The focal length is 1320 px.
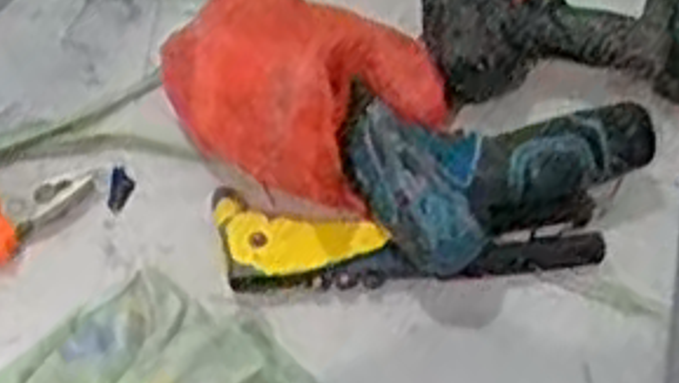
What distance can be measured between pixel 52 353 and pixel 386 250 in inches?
8.90

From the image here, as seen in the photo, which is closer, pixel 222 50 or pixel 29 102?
pixel 222 50

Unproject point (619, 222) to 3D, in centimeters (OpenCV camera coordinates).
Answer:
(18.6, 2.1, 89.9)

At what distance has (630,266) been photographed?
0.885 meters

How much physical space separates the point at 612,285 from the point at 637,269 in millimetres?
24

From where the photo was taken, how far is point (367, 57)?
88.4cm

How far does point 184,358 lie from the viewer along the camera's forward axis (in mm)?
788

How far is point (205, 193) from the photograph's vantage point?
2.960 ft

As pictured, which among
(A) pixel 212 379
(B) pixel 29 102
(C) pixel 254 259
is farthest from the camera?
(B) pixel 29 102

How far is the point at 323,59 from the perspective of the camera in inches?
33.67

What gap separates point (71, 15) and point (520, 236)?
37.6 cm

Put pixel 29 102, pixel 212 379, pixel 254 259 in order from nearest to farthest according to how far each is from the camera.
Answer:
1. pixel 212 379
2. pixel 254 259
3. pixel 29 102

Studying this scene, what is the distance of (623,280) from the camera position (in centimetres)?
87.8

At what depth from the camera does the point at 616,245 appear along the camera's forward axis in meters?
0.893

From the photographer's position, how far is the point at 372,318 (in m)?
0.854

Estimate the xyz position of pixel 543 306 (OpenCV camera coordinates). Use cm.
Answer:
(13.1, 7.4, 85.5)

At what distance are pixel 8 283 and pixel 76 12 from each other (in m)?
0.237

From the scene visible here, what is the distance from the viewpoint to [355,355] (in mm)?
841

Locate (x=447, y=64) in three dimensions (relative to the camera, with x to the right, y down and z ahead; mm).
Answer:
(79, -93, 982)

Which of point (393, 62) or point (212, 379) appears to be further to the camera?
point (393, 62)

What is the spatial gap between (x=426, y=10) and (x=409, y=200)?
18.1cm

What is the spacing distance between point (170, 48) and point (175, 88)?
0.089 ft

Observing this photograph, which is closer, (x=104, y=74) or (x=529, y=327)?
(x=529, y=327)
